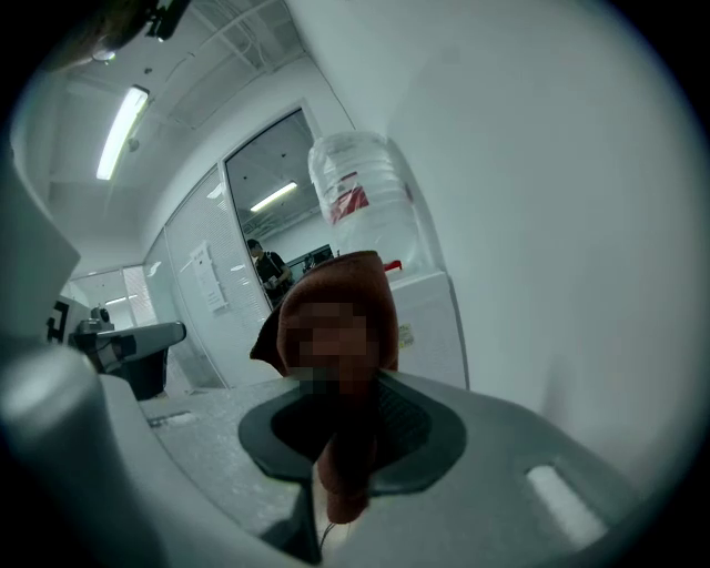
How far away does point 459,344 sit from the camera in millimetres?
413

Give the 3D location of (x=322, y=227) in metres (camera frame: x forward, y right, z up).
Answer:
(4.437, -0.996, 1.595)

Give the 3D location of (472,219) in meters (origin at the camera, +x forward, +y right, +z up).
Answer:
(0.203, 0.161, 0.095)

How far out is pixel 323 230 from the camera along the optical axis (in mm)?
4473

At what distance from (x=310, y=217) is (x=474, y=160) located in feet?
15.72

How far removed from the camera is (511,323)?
17.7 cm

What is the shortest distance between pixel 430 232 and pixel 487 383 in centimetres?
38.7

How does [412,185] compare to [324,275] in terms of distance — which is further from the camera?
[412,185]

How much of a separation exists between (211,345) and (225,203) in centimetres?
157.2

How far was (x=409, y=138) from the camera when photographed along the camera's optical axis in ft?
0.87

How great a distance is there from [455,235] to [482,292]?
0.11 meters

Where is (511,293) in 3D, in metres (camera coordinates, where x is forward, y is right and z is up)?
(0.164, 0.189, -0.009)

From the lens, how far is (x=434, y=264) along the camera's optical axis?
0.43 metres

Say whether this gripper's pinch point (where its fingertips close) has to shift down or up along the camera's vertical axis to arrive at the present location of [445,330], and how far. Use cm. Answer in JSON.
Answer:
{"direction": "down", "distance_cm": 6.4}

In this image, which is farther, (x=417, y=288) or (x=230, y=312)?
(x=230, y=312)

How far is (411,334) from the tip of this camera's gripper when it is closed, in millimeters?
348

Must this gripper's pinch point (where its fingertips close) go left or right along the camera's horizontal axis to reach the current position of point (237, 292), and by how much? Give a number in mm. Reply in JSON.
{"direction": "left", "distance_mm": 1074}

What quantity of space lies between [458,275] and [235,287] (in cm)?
164.7

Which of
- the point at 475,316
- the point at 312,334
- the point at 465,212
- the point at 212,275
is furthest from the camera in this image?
the point at 212,275

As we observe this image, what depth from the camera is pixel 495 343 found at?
0.769 ft

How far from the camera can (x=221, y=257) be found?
4.217ft

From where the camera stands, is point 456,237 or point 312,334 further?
point 456,237

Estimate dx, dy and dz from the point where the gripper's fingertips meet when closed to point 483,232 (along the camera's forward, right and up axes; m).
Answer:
(0.081, 0.173, 0.124)

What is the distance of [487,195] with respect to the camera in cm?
15.0

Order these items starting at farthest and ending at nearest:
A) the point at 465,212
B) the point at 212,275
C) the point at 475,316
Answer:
1. the point at 212,275
2. the point at 475,316
3. the point at 465,212

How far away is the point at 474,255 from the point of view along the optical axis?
0.23 metres
